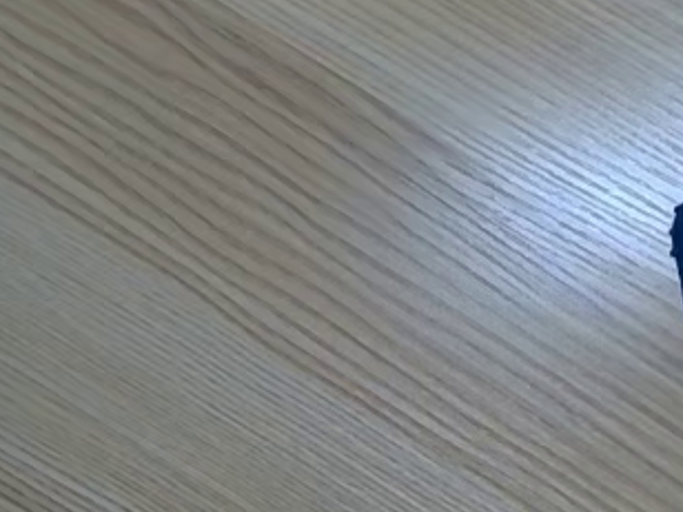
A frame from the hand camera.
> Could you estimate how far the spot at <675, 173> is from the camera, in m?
About 0.271 m.
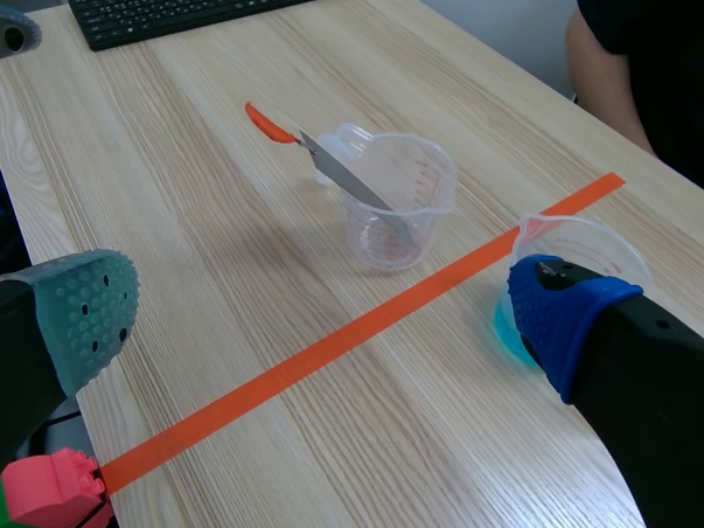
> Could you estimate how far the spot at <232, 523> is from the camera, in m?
About 0.287 m.
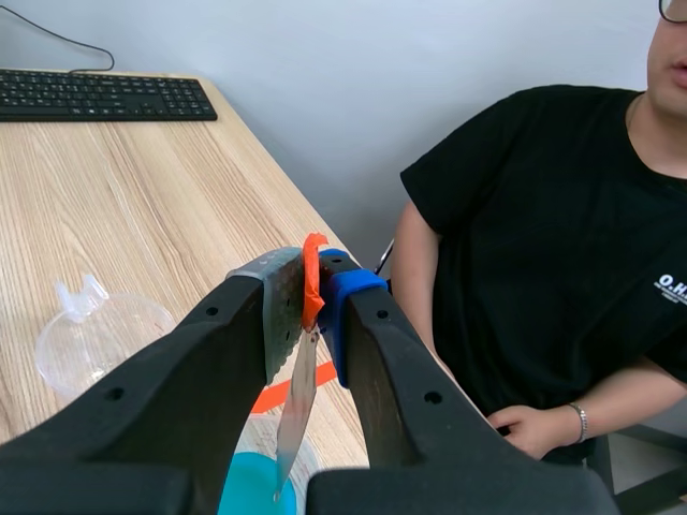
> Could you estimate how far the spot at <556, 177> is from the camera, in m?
About 0.589 m.
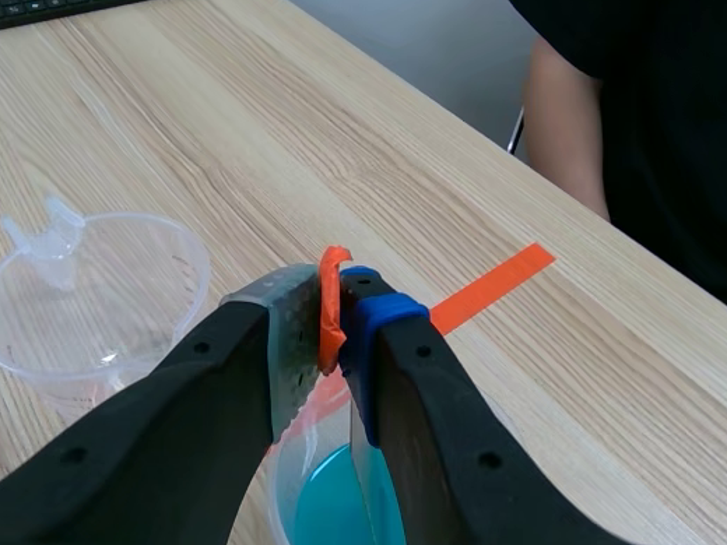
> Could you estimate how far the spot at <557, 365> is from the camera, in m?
About 0.327 m.
